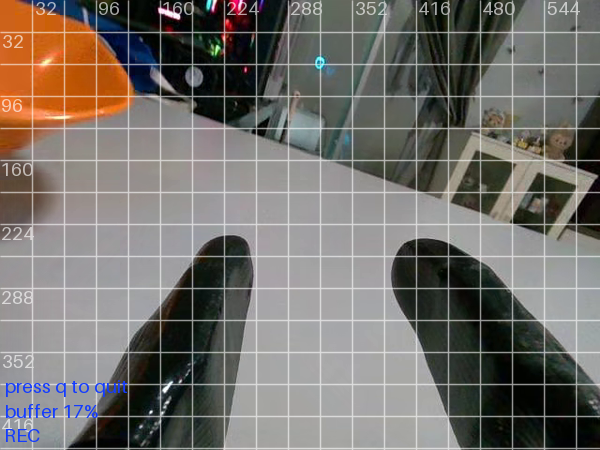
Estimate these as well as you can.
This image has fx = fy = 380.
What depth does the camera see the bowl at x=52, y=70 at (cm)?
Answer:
~27.9 centimetres
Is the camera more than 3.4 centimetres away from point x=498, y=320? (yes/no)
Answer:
Yes
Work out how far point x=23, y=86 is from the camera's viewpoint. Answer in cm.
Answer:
~27.5 centimetres
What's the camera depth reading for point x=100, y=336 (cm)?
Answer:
~15.9 centimetres
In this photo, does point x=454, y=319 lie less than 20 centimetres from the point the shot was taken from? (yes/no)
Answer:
Yes
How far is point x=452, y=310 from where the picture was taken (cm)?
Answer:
~7.4 centimetres
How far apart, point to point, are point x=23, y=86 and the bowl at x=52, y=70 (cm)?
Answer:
~2.2 centimetres
